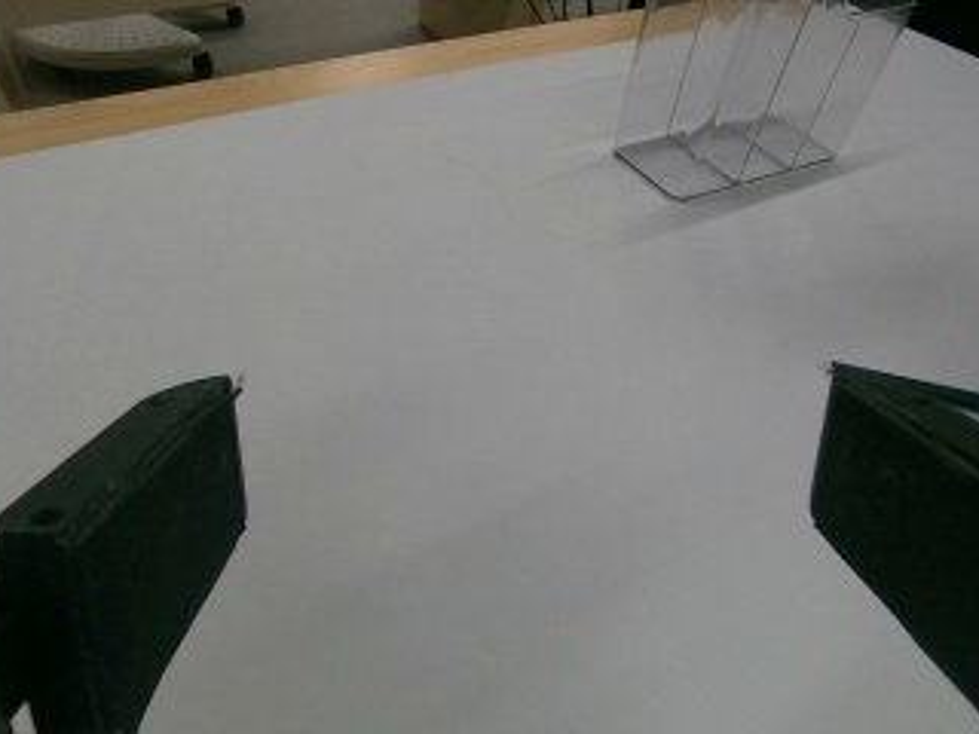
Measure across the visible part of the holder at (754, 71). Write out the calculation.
True size ≈ 13.2 cm
Opposite edges: (625, 99), (864, 99)
Size in the image = 864 − 625 = 239 px
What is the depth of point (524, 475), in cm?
22.4
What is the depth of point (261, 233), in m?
0.31
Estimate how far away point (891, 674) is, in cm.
18.4
